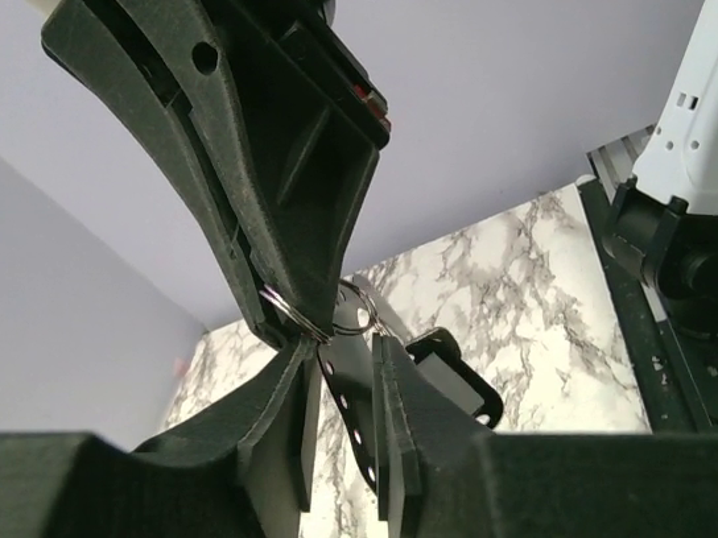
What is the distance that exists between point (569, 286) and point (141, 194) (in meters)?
0.64

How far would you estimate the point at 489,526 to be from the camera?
0.04 m

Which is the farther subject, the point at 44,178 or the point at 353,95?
the point at 44,178

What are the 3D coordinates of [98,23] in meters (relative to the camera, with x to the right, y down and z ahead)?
(-0.076, -0.072, 0.154)

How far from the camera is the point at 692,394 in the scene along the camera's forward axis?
410mm

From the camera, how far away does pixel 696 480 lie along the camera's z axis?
3.1 cm

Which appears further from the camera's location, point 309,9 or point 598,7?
point 598,7

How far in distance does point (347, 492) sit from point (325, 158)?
0.45m

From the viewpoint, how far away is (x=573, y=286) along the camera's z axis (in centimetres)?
55.4

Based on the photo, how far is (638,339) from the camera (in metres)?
0.48

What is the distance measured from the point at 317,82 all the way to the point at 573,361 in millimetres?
414

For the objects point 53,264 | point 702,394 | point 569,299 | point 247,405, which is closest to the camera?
point 247,405

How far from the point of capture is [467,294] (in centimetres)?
64.1

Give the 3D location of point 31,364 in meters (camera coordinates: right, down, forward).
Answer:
(-0.460, 0.134, 0.724)

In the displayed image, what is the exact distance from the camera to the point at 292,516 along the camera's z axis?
0.11 metres

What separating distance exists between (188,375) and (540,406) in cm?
65.0

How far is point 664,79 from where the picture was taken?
60.8 centimetres
